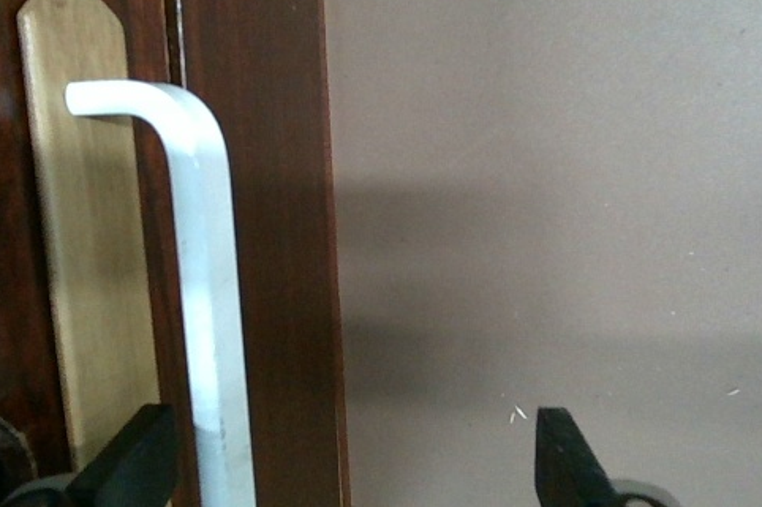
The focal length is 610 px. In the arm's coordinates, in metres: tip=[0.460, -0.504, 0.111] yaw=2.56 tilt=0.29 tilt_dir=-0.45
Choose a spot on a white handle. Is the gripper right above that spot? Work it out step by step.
White handle: at (187, 128)
Spot straight below the gripper: (447, 313)
Error right in the picture ≈ -0.021 m
Error up in the picture ≈ 0.083 m
Picture right, in the arm's axes = (cos(yaw), sin(yaw)) = (cos(2.56), sin(2.56)) = (-0.836, 0.549)
Picture up, in the arm's axes = (-sin(yaw), cos(yaw)) = (-0.549, -0.836)
Move = error right × picture right + error up × picture up = -0.021 × (-0.836, 0.549) + 0.083 × (-0.549, -0.836) = (-0.028, -0.081) m
Goal = tip + move = (0.460, -0.504) + (-0.028, -0.081) = (0.432, -0.585) m
Distance to move = √((-0.028)² + (-0.081)²) = 0.086 m
Lined up (within 0.02 m)? 0.086 ≥ 0.02, so no
